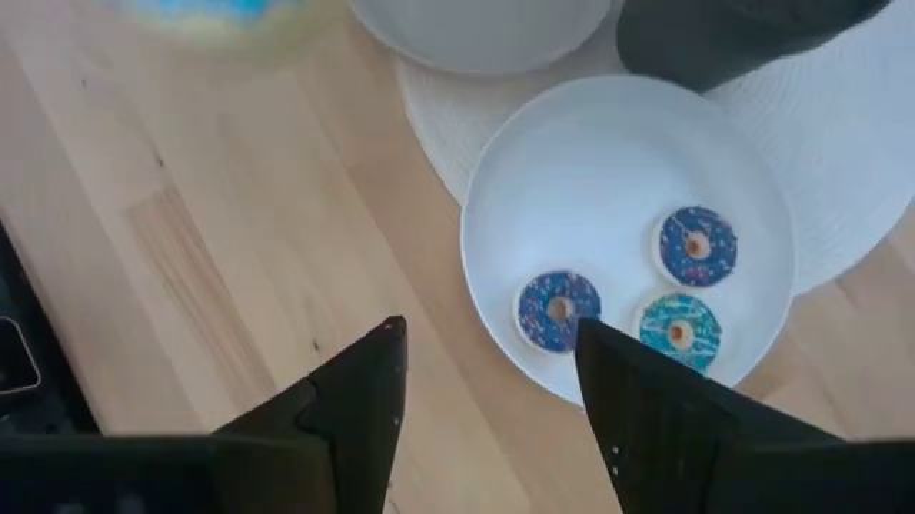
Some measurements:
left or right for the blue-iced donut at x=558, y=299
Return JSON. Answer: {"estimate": "right"}
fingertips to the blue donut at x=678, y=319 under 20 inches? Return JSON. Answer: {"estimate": true}
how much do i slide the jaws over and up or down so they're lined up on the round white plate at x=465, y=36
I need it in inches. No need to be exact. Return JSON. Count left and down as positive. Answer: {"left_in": 0, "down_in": -3}
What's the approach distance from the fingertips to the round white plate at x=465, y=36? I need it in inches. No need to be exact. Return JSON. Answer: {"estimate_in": 9}
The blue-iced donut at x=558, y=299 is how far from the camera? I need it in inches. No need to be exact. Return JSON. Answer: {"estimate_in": 10}
